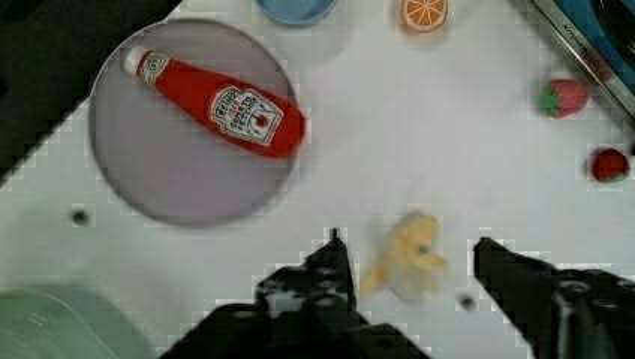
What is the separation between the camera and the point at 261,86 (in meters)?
0.574

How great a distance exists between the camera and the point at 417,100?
575 mm

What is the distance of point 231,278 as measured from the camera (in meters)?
0.569

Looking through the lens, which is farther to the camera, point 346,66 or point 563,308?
point 346,66

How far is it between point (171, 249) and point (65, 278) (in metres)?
0.134

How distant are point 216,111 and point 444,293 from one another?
34.9 cm

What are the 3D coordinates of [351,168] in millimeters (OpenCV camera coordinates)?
(33, -7, 572)

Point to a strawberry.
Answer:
[563, 97]

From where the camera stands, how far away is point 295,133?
525 mm

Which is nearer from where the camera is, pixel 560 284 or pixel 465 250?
pixel 560 284

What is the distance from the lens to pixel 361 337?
3.40 inches

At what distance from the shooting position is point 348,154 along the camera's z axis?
0.573 metres

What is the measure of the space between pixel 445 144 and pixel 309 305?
0.493m

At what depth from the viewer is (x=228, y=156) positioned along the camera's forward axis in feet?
1.880

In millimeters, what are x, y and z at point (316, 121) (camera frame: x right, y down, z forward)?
(-10, -65, 576)

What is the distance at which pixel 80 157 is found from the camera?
0.574 m

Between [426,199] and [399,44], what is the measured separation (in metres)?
0.198
